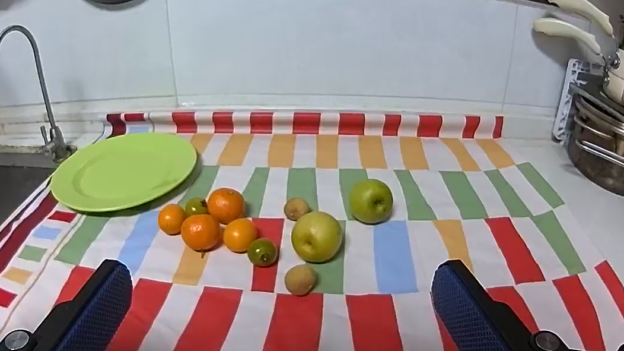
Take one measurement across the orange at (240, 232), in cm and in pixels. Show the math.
Real size ≈ 3.7 cm
Edges: (228, 248), (250, 219)
Size in pixels = √((250 − 228)² + (248 − 219)²) = 36 px
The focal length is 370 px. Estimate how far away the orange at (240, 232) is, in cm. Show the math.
Depth = focal length × real size / size in pixels = 370 × 3.7 / 36 = 38.0 cm
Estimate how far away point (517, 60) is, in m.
0.533
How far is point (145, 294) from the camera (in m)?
0.308
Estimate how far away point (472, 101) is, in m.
0.579
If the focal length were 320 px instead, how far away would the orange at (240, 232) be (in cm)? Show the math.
Depth = focal length × real size / size in pixels = 320 × 3.7 / 36 = 32.9 cm
